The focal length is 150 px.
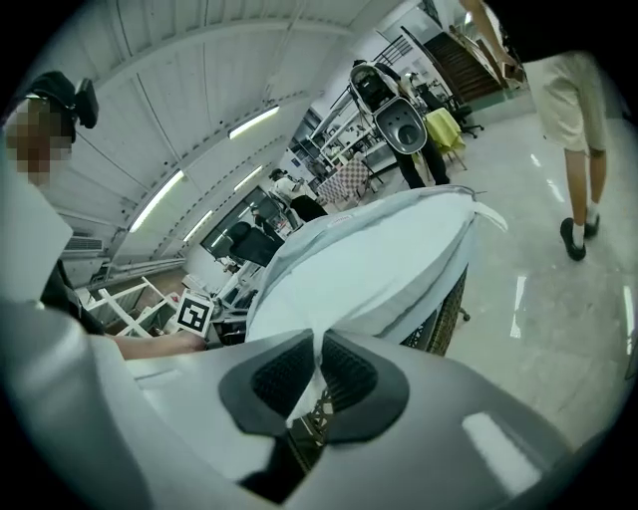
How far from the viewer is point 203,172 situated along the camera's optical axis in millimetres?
2667

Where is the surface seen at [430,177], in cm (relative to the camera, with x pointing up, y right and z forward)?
(103.2, 149.2, 158.7)

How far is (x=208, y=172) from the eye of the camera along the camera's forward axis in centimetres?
283.0

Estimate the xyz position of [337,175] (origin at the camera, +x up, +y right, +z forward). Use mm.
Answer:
(1302, 321, 2272)

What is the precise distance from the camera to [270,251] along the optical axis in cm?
155.5

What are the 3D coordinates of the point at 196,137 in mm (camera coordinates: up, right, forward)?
(1966, -2019, 1704)

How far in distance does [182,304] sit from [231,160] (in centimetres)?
446.3

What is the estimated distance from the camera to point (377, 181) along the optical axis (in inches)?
109.08

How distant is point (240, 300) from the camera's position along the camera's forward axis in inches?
80.57

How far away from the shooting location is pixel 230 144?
8.685 ft

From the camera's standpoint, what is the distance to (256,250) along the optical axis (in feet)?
4.754

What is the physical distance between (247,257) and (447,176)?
215.1 centimetres

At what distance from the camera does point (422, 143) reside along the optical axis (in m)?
0.807

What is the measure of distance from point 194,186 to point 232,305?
2.979m

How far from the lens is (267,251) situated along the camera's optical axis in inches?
60.24
